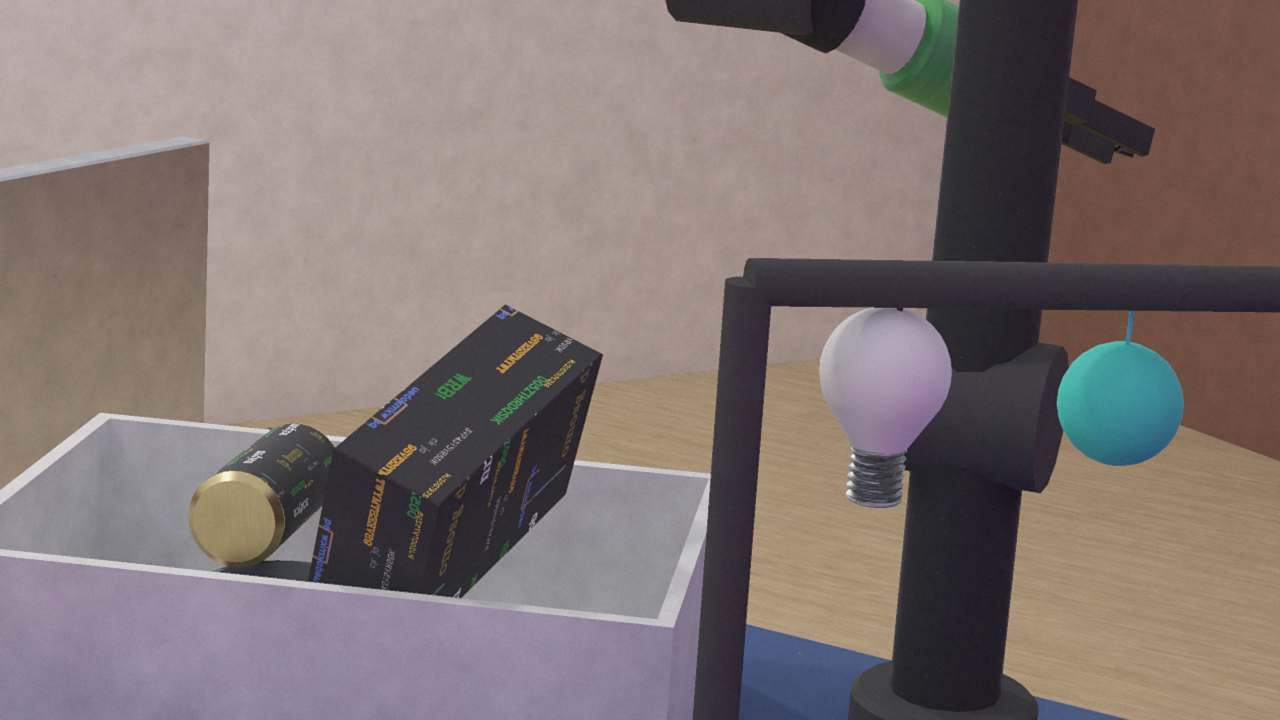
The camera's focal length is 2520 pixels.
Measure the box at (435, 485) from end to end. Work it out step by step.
Real span ≈ 18.9 cm
Opposite edges: (335, 584), (581, 343)
Apparent span = sqrt((581 - 335)^2 + (584 - 343)^2) = 344 px
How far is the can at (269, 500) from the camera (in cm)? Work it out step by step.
Real span ≈ 5.2 cm
Opposite edges: (235, 457), (294, 531)
Apparent span = sqrt((294 - 235)^2 + (531 - 457)^2) = 95 px
Depth = focal length * real span / apparent span = 2520 * 5.2 / 95 = 137.9 cm
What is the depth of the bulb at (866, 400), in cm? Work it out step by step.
Real span ≈ 5.0 cm
Opposite edges: (820, 380), (925, 425)
Apparent span = sqrt((925 - 820)^2 + (425 - 380)^2) = 114 px
Depth = focal length * real span / apparent span = 2520 * 5.0 / 114 = 110.5 cm
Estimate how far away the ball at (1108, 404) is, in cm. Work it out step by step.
Real span ≈ 5.6 cm
Opposite edges: (1057, 404), (1183, 404)
Apparent span = 1183 - 1057 = 126 px
Depth = focal length * real span / apparent span = 2520 * 5.6 / 126 = 112.0 cm
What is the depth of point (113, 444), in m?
1.512
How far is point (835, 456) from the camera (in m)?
5.002
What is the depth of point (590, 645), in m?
1.233
